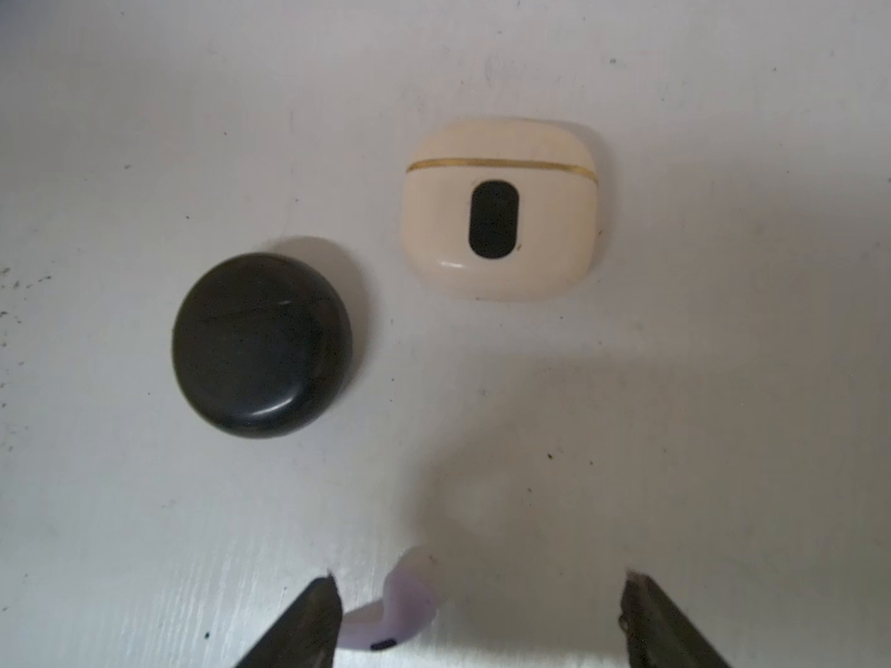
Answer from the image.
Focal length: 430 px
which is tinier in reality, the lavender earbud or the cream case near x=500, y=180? lavender earbud
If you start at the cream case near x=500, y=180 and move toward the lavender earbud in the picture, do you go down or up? down
